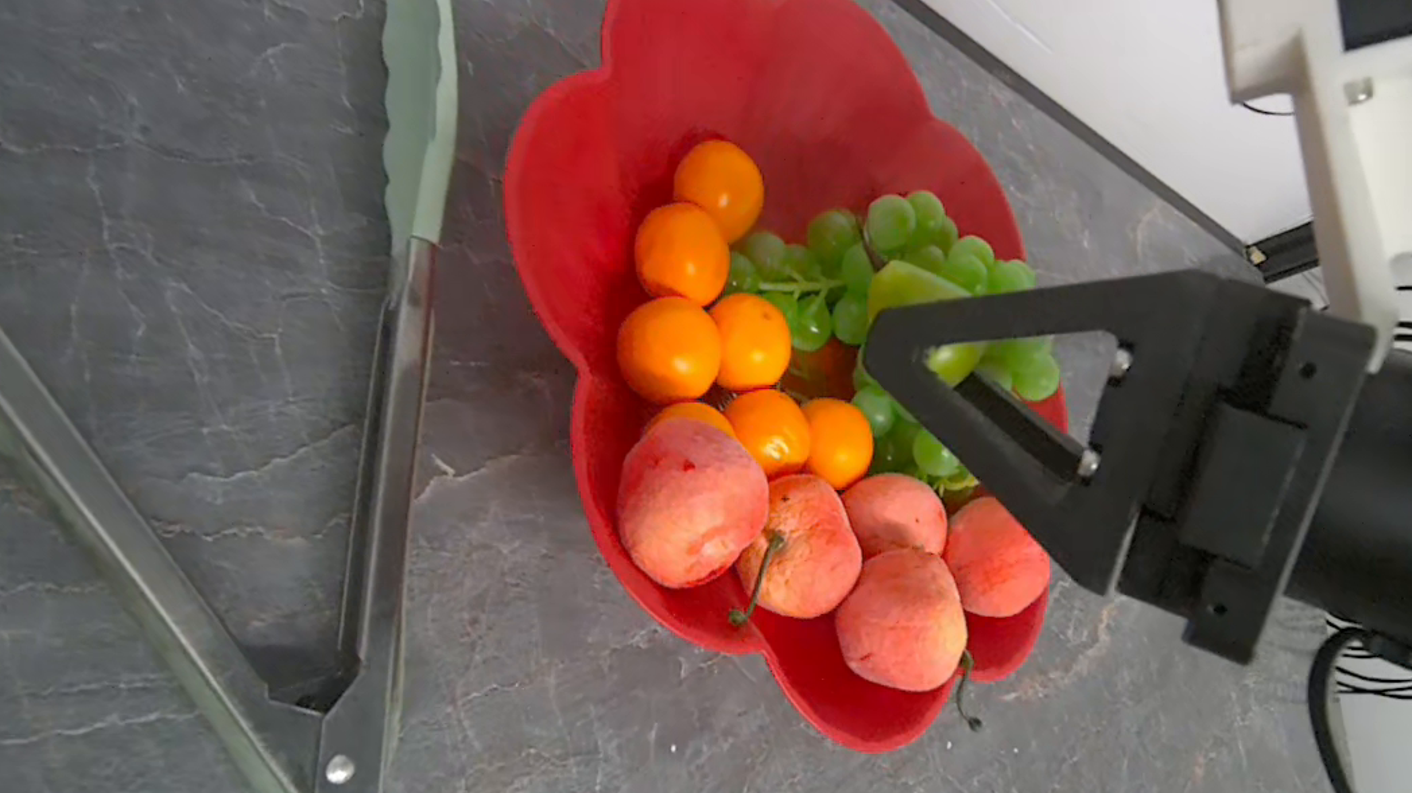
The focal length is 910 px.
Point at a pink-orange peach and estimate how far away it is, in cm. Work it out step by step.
Pixel: (996, 559)
Edge pixels: (955, 517), (1025, 608)
Size in the image = √((1025 - 955)² + (608 - 517)²) = 115 px
True size ≈ 4.1 cm
Depth = focal length × true size / size in the image = 910 × 4.1 / 115 = 32.4 cm
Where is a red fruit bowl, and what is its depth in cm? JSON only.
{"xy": [780, 77], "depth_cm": 34.1}
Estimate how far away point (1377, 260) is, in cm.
18.4
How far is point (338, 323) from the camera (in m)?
0.243
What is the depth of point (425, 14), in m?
0.249
